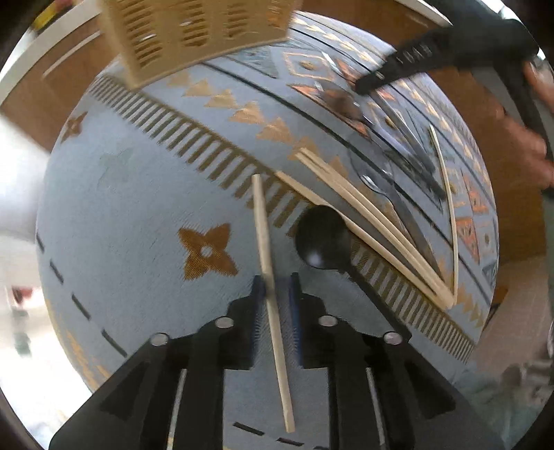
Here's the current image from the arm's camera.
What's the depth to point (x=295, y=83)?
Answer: 162 mm.
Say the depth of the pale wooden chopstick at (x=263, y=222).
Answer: 137 mm.
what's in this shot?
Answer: A wrist-camera view of a dark gripper over a grey-blue patterned surface with chopsticks, a black spoon and other utensils on it, plus part of another gripper at the upper right.
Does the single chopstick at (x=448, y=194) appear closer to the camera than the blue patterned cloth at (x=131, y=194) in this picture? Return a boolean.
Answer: False
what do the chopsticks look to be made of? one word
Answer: Wood
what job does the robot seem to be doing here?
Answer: It seems to be picking up or sorting utensils.
